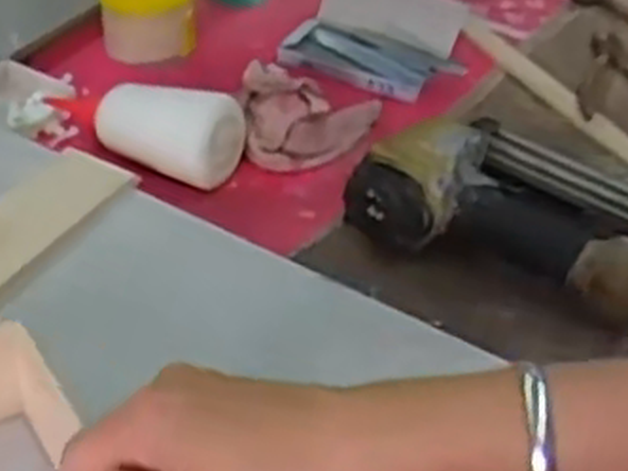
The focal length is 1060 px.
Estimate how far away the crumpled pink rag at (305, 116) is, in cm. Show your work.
Edge pixels: (243, 111), (381, 111)
True size ≈ 10.0 cm
Size in pixels = 381 - 243 = 138 px
Depth = focal length · true size / size in pixels = 1060 · 10.0 / 138 = 76.8 cm
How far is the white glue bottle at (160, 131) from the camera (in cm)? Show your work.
Edge pixels: (94, 128), (244, 145)
True size ≈ 10.9 cm
Size in pixels = √((244 - 94)² + (145 - 128)²) = 151 px
Depth = focal length · true size / size in pixels = 1060 · 10.9 / 151 = 76.5 cm
